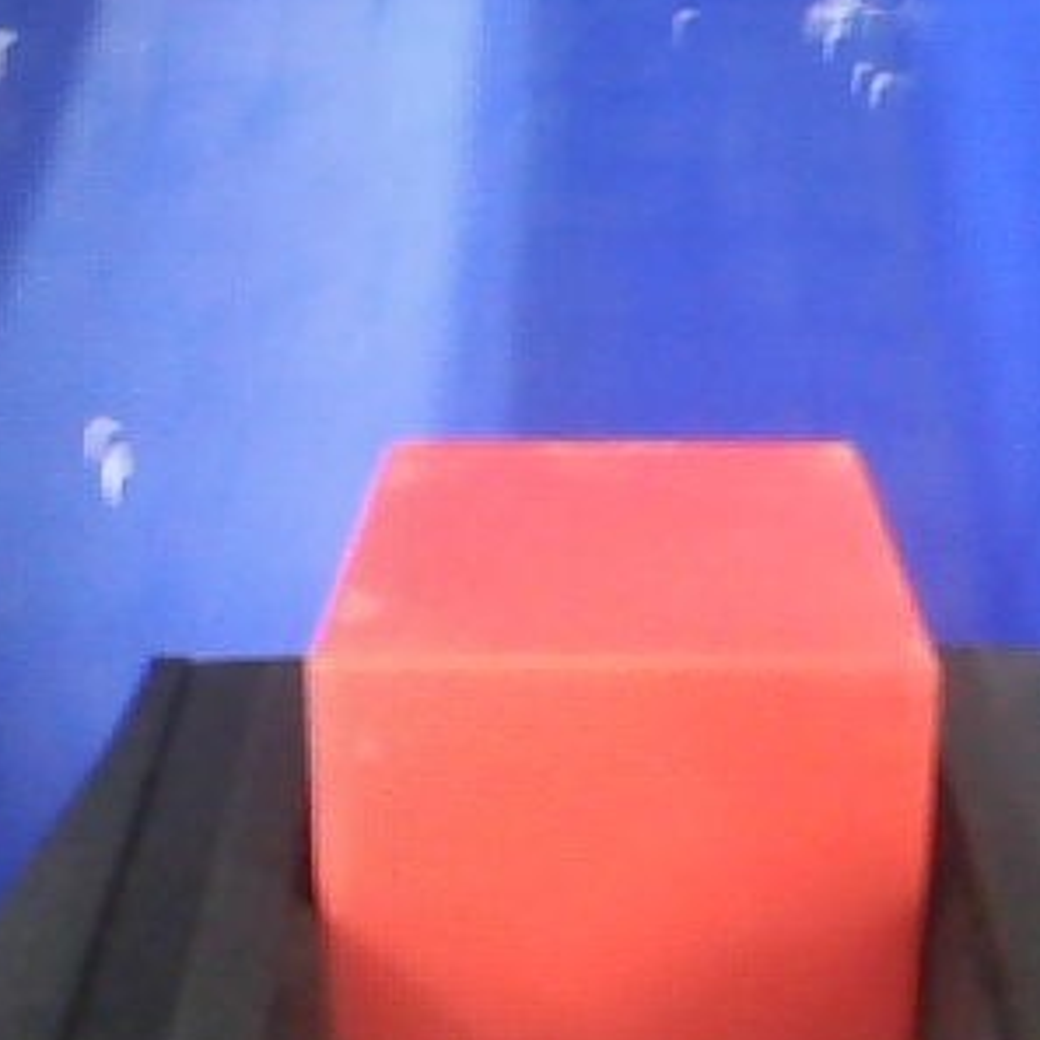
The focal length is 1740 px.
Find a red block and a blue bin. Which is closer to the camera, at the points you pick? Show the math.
Red block: at (621, 677), depth: about 9.2 cm
Blue bin: at (162, 19), depth: about 52.4 cm
Comparison: 9.2 < 52.4
Closer: red block
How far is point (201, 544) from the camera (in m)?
0.40
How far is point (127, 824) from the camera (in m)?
0.09
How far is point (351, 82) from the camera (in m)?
0.51
